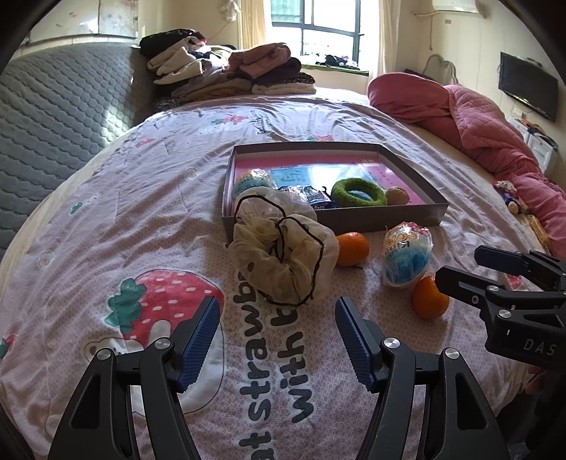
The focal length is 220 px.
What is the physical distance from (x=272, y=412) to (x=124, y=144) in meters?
0.773

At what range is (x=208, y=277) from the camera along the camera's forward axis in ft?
0.647

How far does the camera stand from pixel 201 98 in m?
1.026

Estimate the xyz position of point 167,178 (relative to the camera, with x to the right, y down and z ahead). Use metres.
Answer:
(-0.198, -0.113, 0.338)

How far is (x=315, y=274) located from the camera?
17.0 centimetres

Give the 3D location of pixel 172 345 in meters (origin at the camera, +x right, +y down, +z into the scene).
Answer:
(-0.041, 0.040, 0.071)

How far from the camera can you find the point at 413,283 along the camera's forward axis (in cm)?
15.8

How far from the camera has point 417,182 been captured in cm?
30.5

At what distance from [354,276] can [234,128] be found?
1.656 ft

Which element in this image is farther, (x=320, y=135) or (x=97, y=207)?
(x=320, y=135)

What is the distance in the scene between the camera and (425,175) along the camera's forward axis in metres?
0.364

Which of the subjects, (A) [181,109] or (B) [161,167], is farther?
(A) [181,109]

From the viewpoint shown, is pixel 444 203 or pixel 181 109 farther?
pixel 181 109

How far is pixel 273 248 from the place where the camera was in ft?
0.637

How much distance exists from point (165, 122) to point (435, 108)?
1.077 meters

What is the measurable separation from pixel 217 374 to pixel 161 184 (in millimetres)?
302

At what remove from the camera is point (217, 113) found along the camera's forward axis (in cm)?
64.7

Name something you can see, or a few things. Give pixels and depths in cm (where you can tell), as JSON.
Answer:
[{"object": "mesh pouch", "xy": [283, 253]}, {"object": "box", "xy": [417, 209], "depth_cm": 23.3}]
